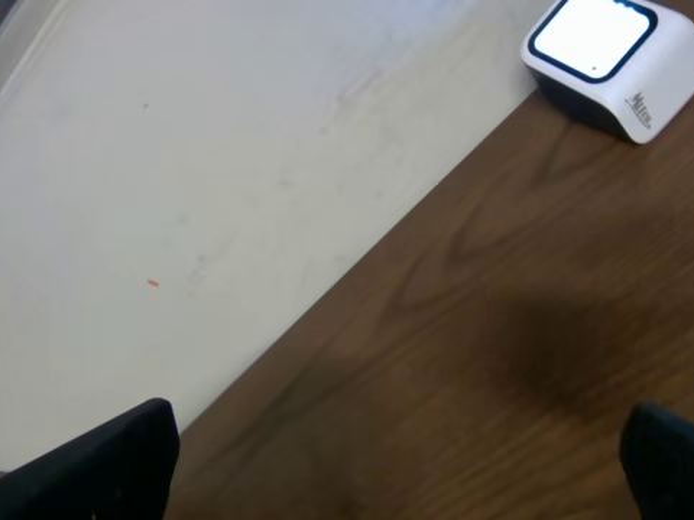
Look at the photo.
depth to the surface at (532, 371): 34.7 cm
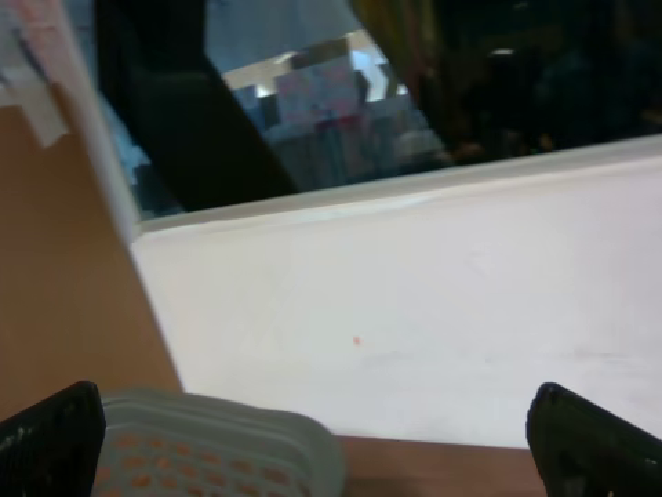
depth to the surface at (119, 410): 40.4 cm
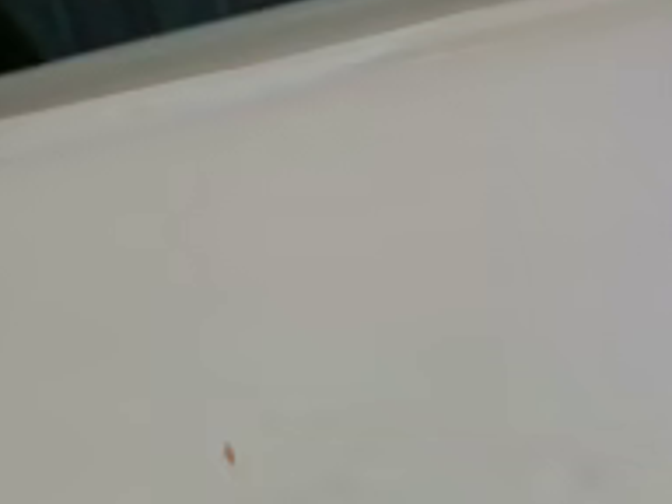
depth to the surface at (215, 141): 51.4 cm
